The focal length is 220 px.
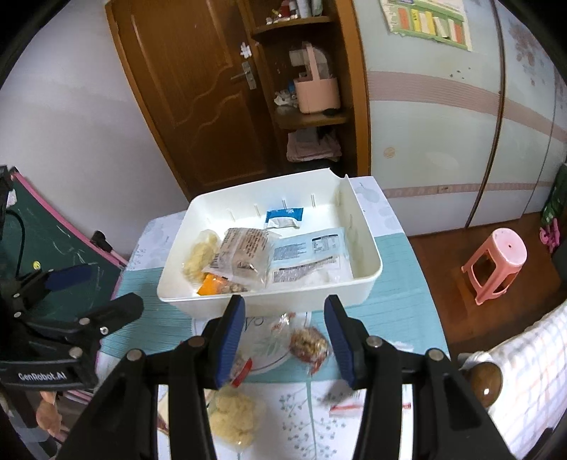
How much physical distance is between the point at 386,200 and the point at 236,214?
0.324 meters

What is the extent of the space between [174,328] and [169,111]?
4.682 feet

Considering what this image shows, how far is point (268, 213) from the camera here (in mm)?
444

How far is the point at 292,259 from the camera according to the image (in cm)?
33.9

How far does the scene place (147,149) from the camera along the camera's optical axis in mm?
1170

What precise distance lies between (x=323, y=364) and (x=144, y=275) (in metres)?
0.434

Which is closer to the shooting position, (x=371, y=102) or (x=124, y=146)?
(x=371, y=102)

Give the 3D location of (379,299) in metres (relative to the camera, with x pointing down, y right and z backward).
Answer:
(0.082, 0.140, -0.291)

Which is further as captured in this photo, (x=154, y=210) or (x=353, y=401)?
(x=154, y=210)

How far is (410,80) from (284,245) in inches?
29.21

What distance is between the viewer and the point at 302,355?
0.246 m

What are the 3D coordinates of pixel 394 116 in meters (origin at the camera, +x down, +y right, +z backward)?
(-0.471, 0.409, -0.622)

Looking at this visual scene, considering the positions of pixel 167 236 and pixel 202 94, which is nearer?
pixel 167 236

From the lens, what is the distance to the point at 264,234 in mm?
365

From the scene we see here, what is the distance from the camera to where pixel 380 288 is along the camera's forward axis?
0.989 feet

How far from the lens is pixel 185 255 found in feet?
1.173

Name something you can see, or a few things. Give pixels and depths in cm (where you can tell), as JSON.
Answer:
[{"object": "white bin", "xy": [368, 279], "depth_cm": 22.6}, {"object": "nut pack", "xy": [308, 343], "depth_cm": 24.8}, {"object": "pink stool", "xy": [496, 262]}, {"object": "yellow puffed pack", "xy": [234, 418], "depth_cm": 19.3}]

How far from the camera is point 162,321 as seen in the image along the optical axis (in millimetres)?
343
